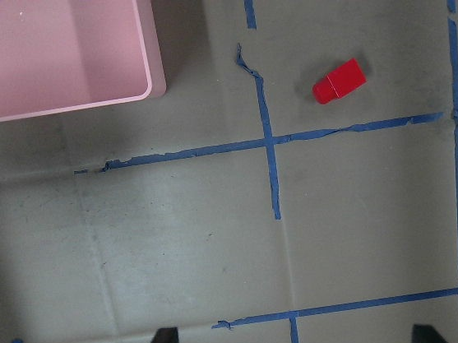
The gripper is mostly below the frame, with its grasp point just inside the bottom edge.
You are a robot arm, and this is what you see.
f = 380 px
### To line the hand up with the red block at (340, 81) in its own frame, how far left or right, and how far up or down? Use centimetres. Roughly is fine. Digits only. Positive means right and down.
[7, -16]

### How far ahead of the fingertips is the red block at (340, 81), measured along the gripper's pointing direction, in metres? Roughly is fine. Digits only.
0.30

